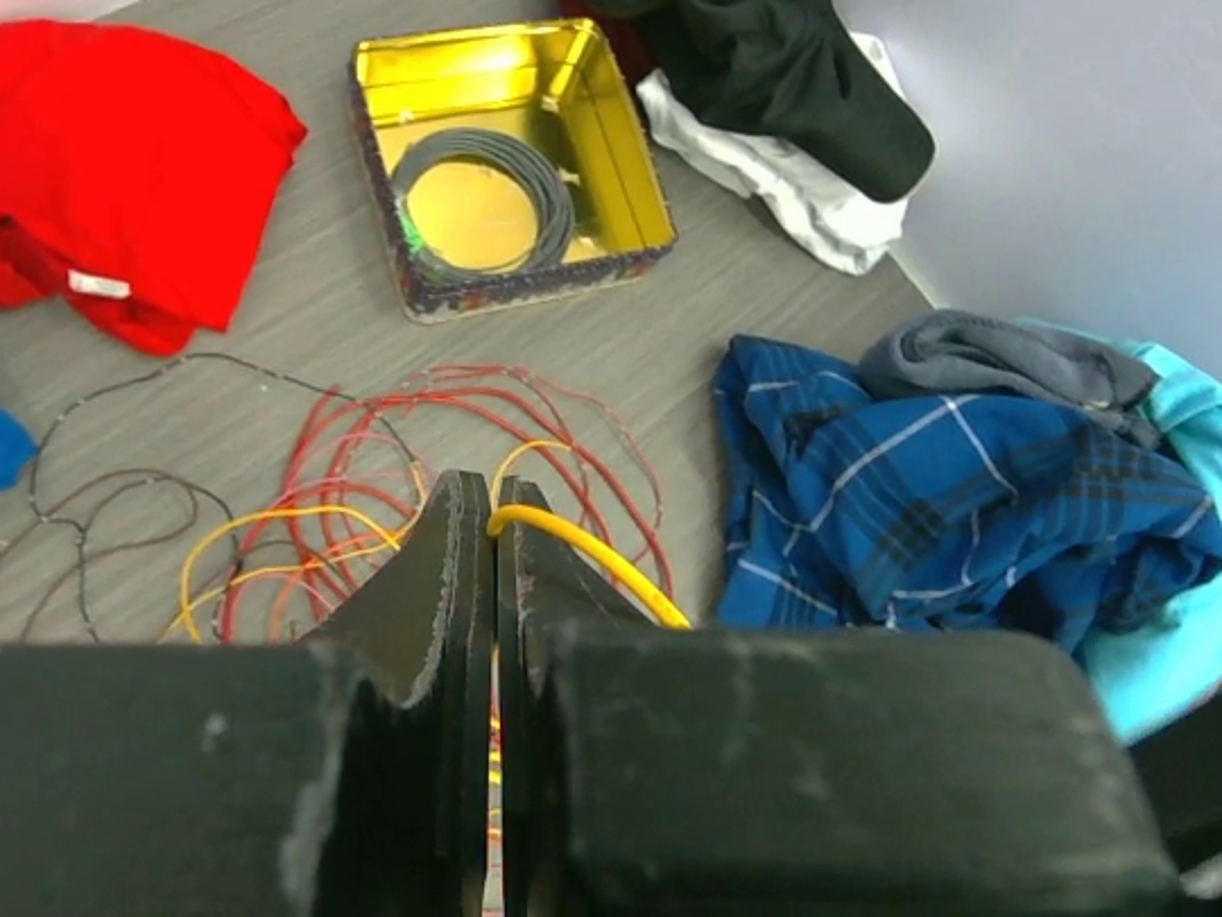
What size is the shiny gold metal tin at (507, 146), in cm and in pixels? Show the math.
Physical span ≈ 18.2 cm
Endpoints: (481, 27), (541, 297)
Span in pixels = √((541 − 481)² + (297 − 27)²) = 277 px
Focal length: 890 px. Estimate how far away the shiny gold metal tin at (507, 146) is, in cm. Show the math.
Depth = focal length × physical span / span in pixels = 890 × 18.2 / 277 = 58.5 cm
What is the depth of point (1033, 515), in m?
0.43
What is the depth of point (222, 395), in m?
0.50
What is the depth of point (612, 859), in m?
0.03
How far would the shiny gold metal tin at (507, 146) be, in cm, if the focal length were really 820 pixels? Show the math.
Depth = focal length × physical span / span in pixels = 820 × 18.2 / 277 = 53.9 cm
